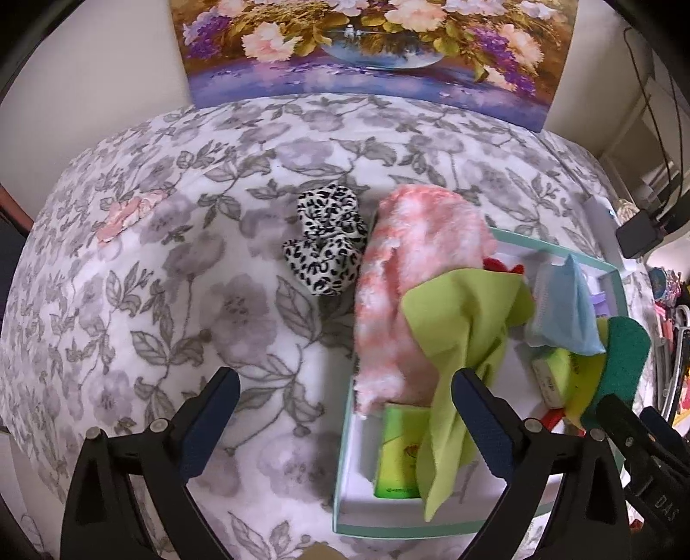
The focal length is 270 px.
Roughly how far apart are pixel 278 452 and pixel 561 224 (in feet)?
1.21

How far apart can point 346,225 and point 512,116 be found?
14.46 inches

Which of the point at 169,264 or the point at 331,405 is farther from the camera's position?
the point at 169,264

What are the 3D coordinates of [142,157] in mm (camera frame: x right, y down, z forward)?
(-316, -217, 282)

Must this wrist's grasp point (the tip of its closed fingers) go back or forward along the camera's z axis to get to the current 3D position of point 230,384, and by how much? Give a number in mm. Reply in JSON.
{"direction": "back", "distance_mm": 32}

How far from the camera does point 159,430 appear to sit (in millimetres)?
61

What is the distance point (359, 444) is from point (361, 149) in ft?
0.88

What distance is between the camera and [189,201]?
238 millimetres

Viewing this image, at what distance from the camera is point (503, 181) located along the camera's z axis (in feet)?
0.80

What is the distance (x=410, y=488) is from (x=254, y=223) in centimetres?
24.1

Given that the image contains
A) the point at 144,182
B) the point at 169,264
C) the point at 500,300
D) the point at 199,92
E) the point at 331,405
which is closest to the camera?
the point at 500,300

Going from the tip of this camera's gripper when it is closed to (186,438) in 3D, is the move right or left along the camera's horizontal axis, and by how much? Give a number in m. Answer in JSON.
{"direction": "left", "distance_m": 0.048}

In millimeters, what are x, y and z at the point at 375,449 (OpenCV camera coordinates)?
(22, 106, 161)

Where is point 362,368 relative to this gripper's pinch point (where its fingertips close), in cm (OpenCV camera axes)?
(1.0, 0.5, 1.0)

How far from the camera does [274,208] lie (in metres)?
0.23

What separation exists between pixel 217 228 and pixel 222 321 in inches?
3.65

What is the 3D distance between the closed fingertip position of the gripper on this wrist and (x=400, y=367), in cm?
4.2

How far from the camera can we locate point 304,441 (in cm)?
16.4

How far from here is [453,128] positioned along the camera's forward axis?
27.7 cm

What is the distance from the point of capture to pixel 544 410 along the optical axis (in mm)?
160

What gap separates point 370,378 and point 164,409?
0.17m

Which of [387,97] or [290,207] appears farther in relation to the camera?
[387,97]

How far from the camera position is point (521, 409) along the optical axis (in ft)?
0.53

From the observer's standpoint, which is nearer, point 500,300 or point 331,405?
point 500,300

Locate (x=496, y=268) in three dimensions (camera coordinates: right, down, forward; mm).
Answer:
(119, -22, 182)

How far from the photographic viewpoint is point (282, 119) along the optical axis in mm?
285

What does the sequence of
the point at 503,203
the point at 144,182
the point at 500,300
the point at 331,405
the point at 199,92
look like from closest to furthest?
the point at 500,300 < the point at 331,405 < the point at 503,203 < the point at 144,182 < the point at 199,92
